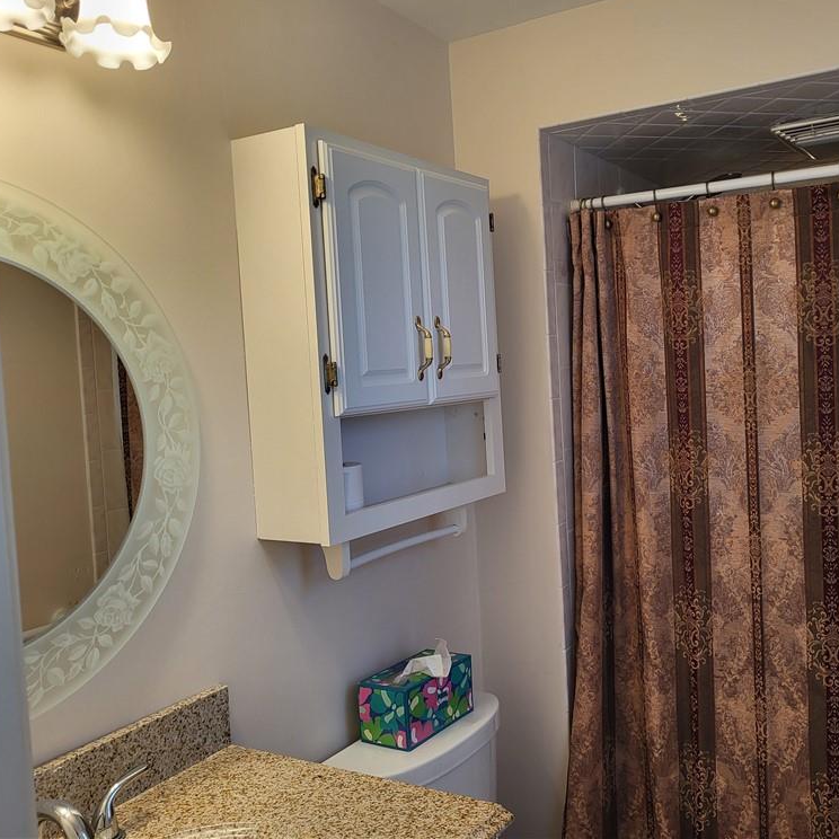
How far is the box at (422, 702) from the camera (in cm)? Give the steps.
Edges: (356, 702), (473, 702)
True span ≈ 24.1 cm
Span in pixels = 473 - 356 = 117 px
Focal length ≈ 870 px
Depth = focal length × true span / span in pixels = 870 × 24.1 / 117 = 179.2 cm
